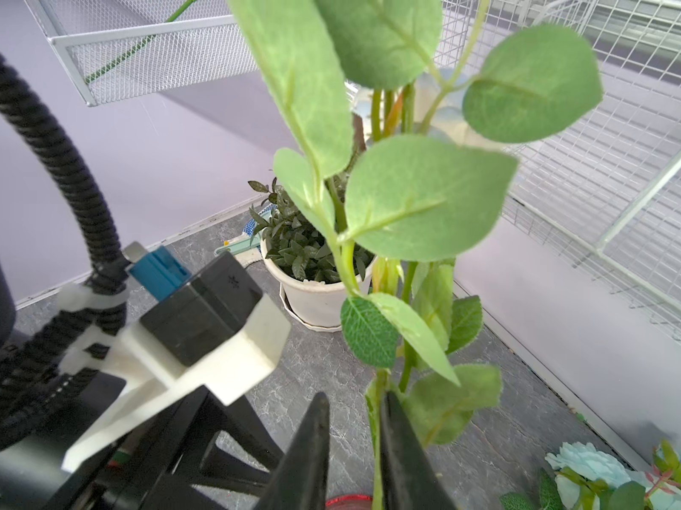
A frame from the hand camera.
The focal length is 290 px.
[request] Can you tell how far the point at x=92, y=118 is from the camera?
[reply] about 434 mm
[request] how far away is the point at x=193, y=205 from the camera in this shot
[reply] about 602 mm
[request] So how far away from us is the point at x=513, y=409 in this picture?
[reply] about 386 mm
